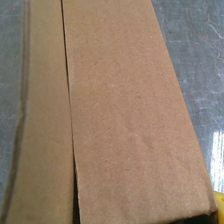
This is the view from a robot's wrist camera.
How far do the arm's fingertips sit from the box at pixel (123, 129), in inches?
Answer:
The distance from the fingertips to the box at pixel (123, 129) is 1.4 inches.
